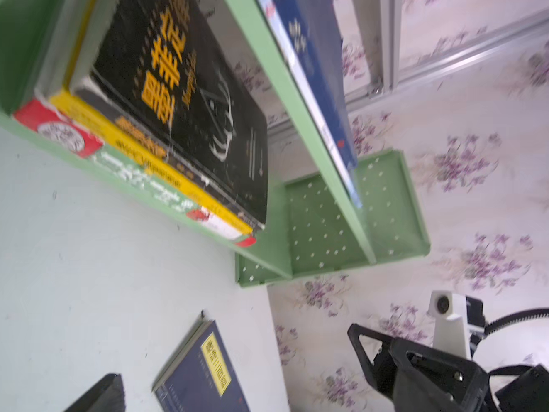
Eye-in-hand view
**Still short of the navy book near (196, 388) after the jaws advance 40 centimeters straight ahead? Reply YES or NO.**
NO

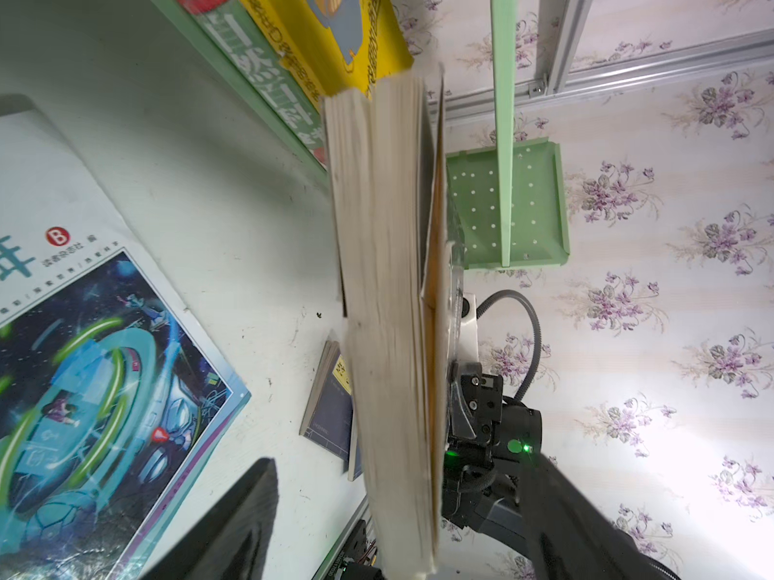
**Still short of the yellow book near (337, 43) after the jaws advance 10 centimeters straight ahead? Reply YES or NO.**
YES

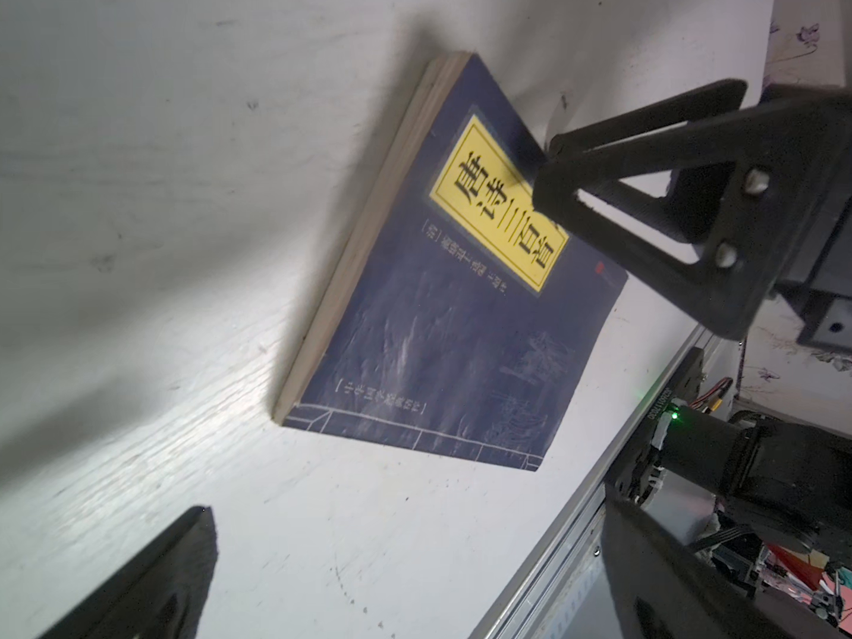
**Still short of the navy book near (450, 338) after the jaws advance 10 centimeters straight ahead? Reply YES or NO.**
NO

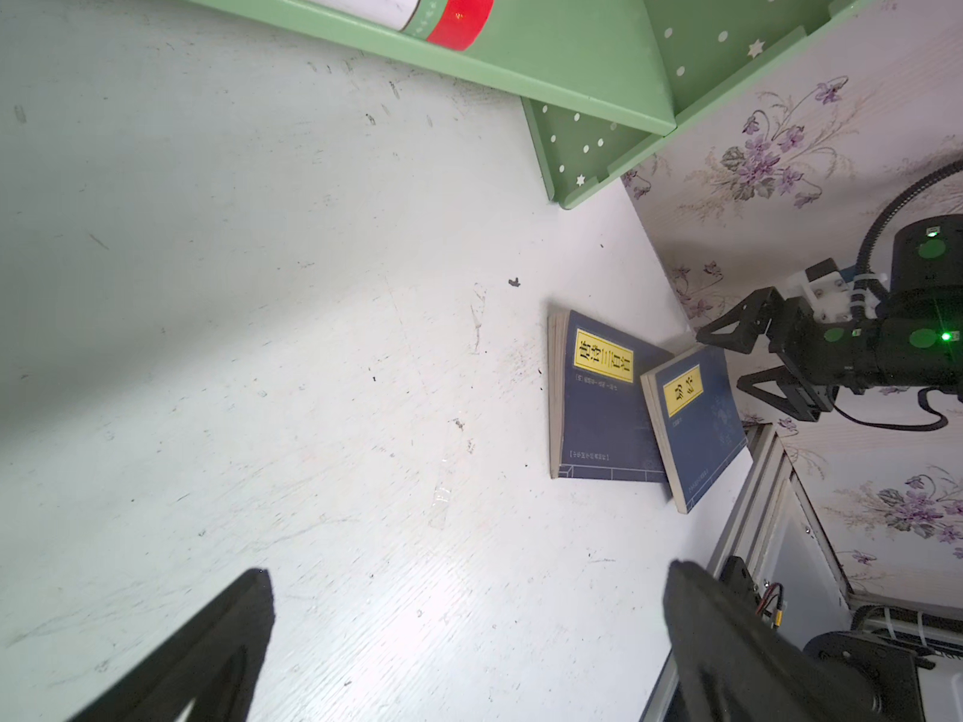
**Still short of the navy book near (603, 444) after the jaws advance 11 centimeters straight ahead? Reply YES or NO.**
YES

